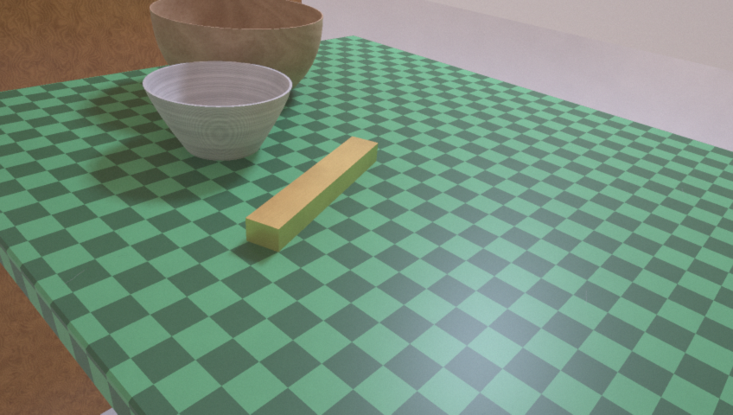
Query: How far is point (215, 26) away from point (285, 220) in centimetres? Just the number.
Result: 40
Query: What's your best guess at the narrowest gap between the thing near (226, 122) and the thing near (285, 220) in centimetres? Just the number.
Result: 6
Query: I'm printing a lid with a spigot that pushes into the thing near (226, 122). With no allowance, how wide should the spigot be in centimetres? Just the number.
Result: 12
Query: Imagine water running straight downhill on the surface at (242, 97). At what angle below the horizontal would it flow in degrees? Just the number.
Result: 63
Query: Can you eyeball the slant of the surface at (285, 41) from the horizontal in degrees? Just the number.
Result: 86
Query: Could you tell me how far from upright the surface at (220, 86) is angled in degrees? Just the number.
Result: 25
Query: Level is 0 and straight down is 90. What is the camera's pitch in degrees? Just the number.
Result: 31
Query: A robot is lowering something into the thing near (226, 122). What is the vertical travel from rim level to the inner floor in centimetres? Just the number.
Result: 5
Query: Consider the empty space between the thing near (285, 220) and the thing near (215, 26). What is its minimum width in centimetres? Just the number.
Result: 12
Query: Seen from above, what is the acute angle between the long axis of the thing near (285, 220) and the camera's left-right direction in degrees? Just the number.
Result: 66
